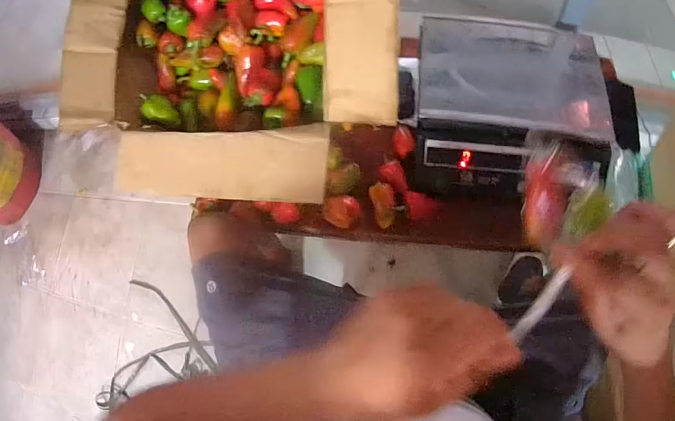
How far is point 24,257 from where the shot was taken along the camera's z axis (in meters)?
1.320

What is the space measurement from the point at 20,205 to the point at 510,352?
1937 millimetres

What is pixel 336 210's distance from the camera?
2.152ft

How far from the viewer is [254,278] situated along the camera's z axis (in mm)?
575

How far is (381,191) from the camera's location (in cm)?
64.9

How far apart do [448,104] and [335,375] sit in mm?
496

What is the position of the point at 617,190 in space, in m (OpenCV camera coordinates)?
(0.451, -0.024, 0.530)

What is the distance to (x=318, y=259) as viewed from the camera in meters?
1.104

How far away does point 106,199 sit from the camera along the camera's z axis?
132.9 cm

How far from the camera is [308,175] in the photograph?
0.447 meters

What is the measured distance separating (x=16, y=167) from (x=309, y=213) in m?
1.460

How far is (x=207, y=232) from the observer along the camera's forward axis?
24.61 inches

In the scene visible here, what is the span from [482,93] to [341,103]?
0.294 meters

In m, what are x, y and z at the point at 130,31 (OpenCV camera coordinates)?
(-0.320, -0.275, 0.517)

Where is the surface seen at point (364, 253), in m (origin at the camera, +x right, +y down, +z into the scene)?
(0.076, 0.121, 1.116)

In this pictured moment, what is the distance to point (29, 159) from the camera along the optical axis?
1.365 meters
